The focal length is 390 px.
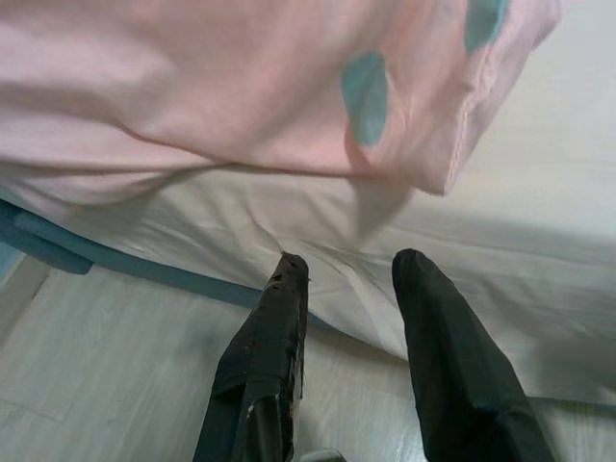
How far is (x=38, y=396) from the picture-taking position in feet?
2.041

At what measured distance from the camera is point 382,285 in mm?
277

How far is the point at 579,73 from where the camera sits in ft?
0.793

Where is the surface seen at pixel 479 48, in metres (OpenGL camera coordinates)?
(0.065, 0.073, -0.154)

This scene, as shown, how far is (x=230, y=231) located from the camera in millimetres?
277

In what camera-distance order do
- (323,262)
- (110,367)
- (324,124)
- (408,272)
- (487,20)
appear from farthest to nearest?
(110,367), (323,262), (324,124), (487,20), (408,272)

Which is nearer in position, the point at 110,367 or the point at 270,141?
the point at 270,141

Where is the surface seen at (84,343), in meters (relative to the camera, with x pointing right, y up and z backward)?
(-0.380, -0.180, -0.651)

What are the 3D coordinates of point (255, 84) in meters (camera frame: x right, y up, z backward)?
(-0.029, 0.075, -0.197)

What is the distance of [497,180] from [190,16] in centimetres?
17.8

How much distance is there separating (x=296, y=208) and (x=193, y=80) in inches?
3.70

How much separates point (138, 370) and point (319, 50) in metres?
0.603

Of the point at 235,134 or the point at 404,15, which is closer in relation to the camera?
the point at 404,15

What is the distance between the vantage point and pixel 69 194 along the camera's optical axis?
254mm

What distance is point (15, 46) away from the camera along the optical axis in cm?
19.1

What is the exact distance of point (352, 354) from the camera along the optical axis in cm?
59.1

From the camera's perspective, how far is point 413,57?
17.1 cm

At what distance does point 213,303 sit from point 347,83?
53.7 cm

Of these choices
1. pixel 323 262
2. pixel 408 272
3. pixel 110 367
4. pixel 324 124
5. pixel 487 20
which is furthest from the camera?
pixel 110 367

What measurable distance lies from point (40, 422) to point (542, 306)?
70.9cm

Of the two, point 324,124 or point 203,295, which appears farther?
point 203,295

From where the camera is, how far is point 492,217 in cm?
21.5

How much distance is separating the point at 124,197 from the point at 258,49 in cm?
14.5
